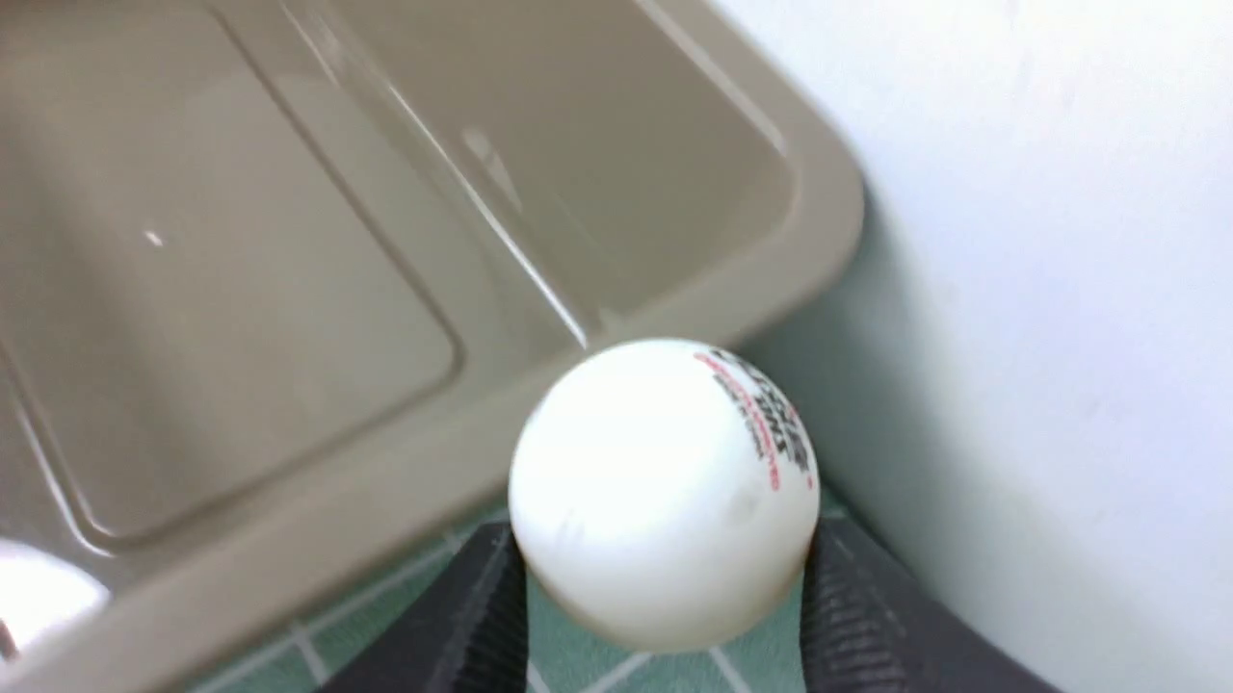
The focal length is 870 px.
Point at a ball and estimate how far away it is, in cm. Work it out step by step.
Pixel: (666, 492)
Edge pixels: (555, 384), (776, 605)
Size in pixels = sqrt((776 - 555)**2 + (605 - 384)**2) = 313 px
Real size ~ 3.9 cm
Distance = focal length * real size / size in pixels = 870 * 3.9 / 313 = 10.8 cm
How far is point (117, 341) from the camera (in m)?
0.21
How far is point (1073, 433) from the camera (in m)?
0.17
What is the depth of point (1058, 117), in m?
0.14
